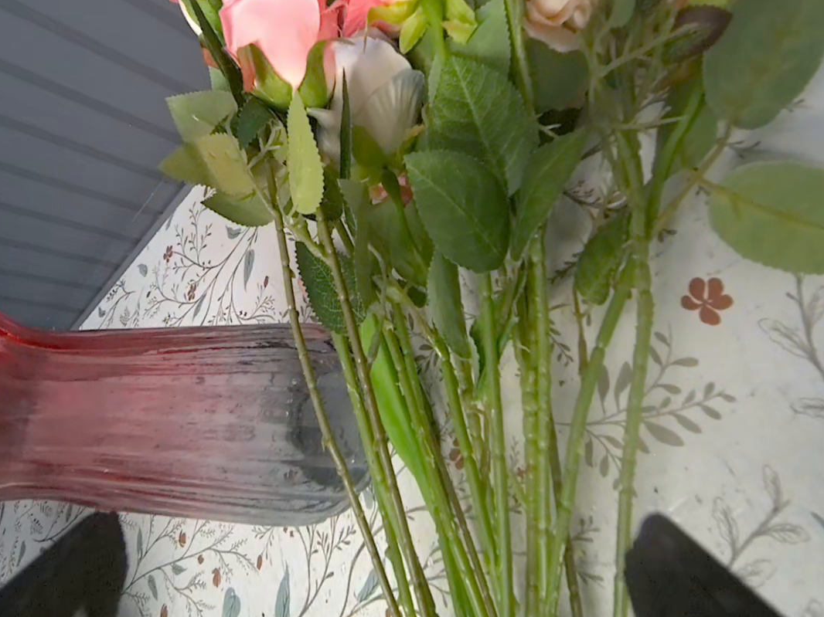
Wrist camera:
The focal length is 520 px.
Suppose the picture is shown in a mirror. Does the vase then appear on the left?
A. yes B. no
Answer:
B
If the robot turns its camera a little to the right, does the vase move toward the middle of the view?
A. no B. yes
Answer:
A
